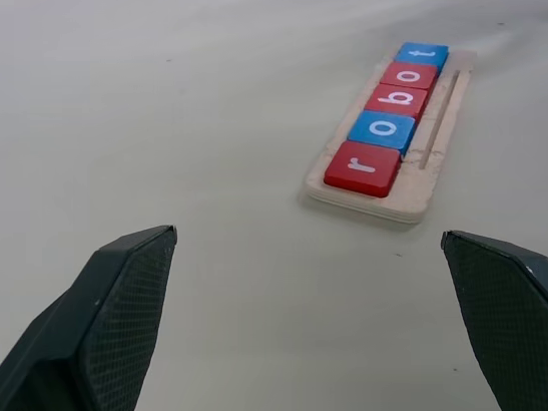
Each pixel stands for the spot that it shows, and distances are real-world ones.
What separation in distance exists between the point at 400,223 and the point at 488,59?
166 mm

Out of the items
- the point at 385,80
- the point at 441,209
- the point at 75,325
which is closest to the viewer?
the point at 75,325

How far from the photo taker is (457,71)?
0.843 feet

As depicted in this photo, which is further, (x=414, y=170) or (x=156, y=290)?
(x=414, y=170)

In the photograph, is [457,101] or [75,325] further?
[457,101]

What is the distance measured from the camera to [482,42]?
11.36 inches

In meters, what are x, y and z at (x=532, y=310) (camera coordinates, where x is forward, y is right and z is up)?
(0.066, 0.045, -0.018)

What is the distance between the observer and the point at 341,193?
0.624ft

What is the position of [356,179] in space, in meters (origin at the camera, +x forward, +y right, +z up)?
(0.186, 0.039, 0.012)

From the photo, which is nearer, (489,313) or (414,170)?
(489,313)

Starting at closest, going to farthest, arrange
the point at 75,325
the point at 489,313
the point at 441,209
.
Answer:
the point at 75,325, the point at 489,313, the point at 441,209

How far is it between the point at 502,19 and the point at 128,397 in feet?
1.19

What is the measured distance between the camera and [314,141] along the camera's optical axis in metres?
0.23

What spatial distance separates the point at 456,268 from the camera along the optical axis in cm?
9.6

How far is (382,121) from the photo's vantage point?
0.22 m

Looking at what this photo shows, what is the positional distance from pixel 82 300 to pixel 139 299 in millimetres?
15

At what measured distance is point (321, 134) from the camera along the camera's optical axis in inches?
9.35

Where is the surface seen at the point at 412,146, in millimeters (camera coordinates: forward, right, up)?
(206, 72, 31)

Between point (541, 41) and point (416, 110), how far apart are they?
0.14m

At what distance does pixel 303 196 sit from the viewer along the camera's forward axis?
0.21m

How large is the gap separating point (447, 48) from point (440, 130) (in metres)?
0.09

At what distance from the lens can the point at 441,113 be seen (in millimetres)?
226

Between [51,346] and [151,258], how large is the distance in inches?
1.15
